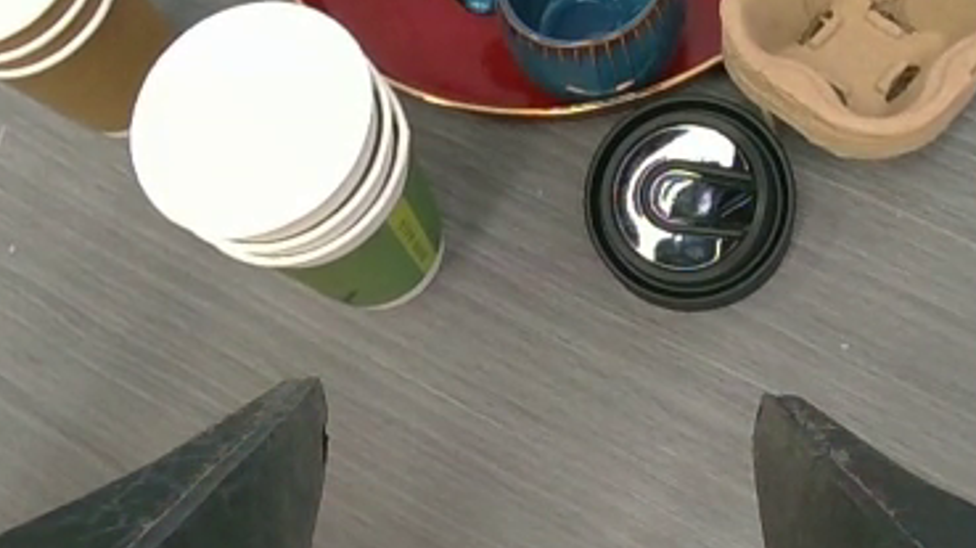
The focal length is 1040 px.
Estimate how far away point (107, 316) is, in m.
0.50
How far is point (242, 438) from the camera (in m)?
0.12
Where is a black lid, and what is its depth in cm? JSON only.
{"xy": [689, 181], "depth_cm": 42.6}
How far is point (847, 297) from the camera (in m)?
0.45
